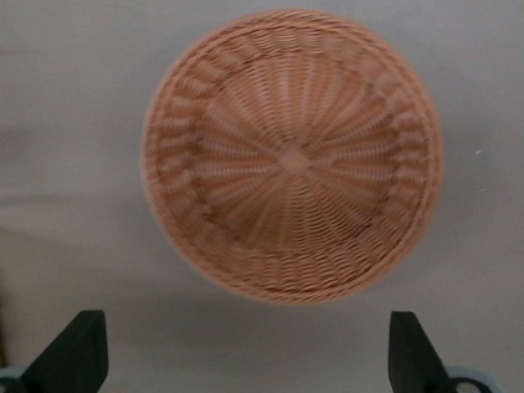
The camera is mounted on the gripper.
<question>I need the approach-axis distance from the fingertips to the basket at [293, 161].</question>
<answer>About 35.2 centimetres.</answer>
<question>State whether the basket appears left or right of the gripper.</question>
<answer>Right.</answer>
